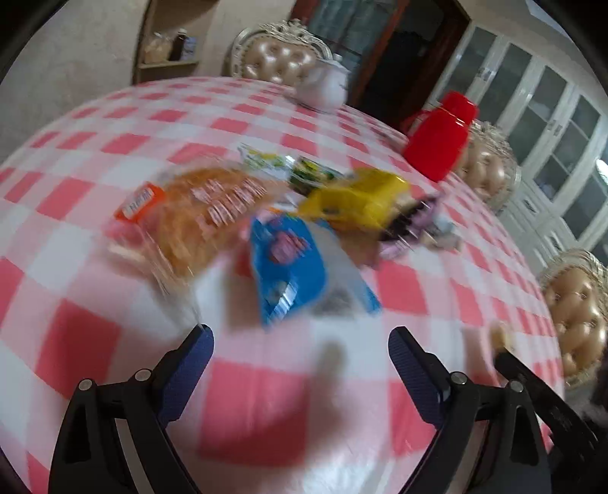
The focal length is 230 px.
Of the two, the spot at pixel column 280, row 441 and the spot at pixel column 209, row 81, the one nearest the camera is the spot at pixel column 280, row 441.
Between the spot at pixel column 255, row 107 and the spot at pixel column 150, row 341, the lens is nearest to the spot at pixel column 150, row 341.
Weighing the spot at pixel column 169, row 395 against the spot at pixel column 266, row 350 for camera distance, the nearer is the spot at pixel column 169, row 395.
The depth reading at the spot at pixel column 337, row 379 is 13.0 centimeters.
